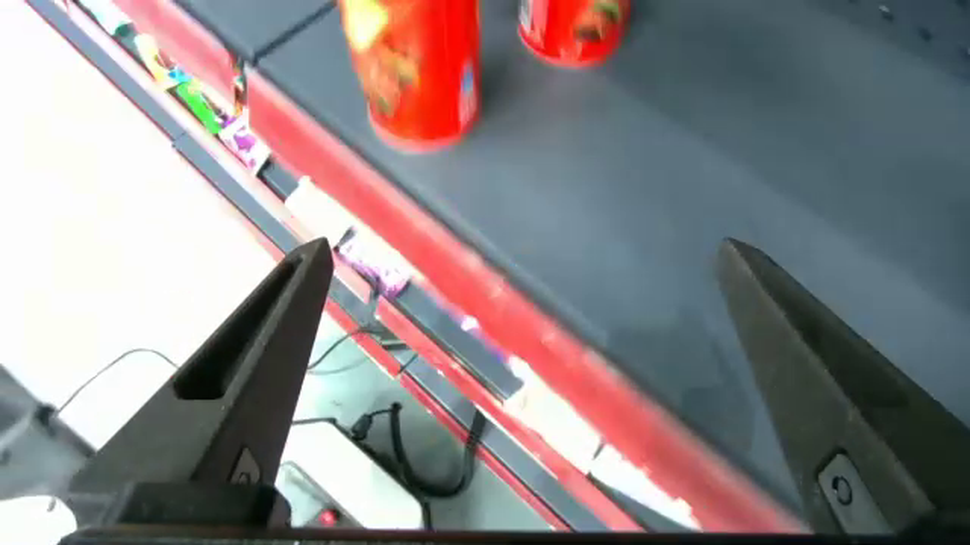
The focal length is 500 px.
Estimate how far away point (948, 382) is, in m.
0.234
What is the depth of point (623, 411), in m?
0.231
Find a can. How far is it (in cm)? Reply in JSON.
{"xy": [413, 37], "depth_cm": 21.4}
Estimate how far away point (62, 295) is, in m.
1.252
